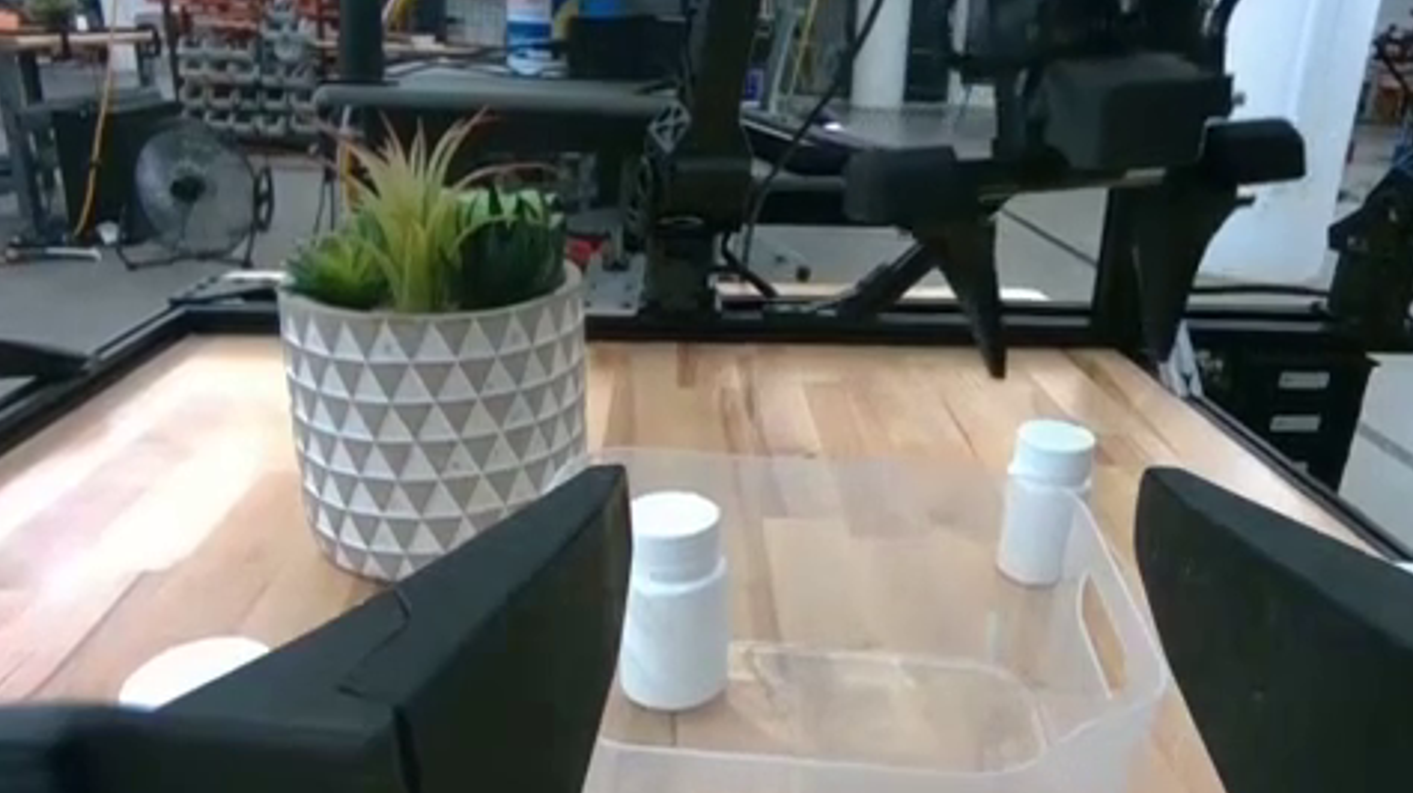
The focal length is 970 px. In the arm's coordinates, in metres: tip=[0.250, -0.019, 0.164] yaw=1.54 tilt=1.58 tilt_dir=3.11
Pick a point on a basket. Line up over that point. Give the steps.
Basket: at (854, 687)
Going straight down, the gripper lands: below the picture
Offset right in the picture: about 0.022 m
Offset up in the picture: about 0.202 m
Picture right, in the arm's axes = (cos(yaw), sin(yaw)) = (cos(1.54), sin(1.54)) = (0.031, 1.000)
Picture up, in the arm's axes = (-sin(yaw), cos(yaw)) = (-1.000, 0.031)
Move = offset right * picture right + offset up * picture up = 0.022 * (0.031, 1.000) + 0.202 * (-1.000, 0.031) = (-0.201, 0.028) m
Target = tip + move = (0.250, -0.019) + (-0.201, 0.028) = (0.049, 0.009) m
Distance to move = sqrt((-0.201)^2 + 0.028^2) = 0.203 m
Lined up already (within 0.02 m)? 0.203 >= 0.02, so no
